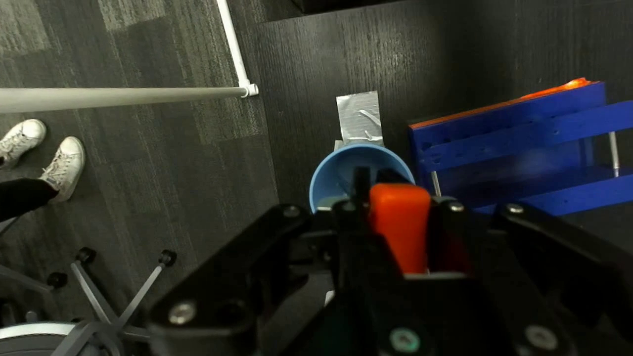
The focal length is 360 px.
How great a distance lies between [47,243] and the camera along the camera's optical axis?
59.62 inches

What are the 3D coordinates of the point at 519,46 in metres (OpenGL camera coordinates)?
(0.234, 0.154, -0.423)

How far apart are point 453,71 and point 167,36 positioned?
3.655ft

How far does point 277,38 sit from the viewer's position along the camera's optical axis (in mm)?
444

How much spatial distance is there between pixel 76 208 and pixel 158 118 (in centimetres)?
52.6

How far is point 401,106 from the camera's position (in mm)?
450

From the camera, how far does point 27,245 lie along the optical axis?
1528 millimetres

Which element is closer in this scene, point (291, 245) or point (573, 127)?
point (291, 245)

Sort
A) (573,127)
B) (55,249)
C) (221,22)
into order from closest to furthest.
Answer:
(573,127) < (221,22) < (55,249)

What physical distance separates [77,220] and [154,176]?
1.293ft

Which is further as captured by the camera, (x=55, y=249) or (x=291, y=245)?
(x=55, y=249)

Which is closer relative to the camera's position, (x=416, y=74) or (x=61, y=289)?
(x=416, y=74)

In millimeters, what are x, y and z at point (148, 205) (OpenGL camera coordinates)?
(-666, -107, -1430)

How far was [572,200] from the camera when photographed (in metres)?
0.387

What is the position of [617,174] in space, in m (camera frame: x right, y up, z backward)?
(0.315, 0.004, -0.382)

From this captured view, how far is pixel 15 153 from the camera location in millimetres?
1359

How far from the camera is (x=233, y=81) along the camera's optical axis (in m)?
1.248

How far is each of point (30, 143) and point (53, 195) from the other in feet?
0.686

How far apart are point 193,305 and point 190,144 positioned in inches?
53.52

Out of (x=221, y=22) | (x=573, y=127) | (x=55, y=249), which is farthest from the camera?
(x=55, y=249)

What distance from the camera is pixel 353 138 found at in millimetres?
464

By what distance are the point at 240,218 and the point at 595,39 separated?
119.3cm

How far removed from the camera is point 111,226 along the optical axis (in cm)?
146.9
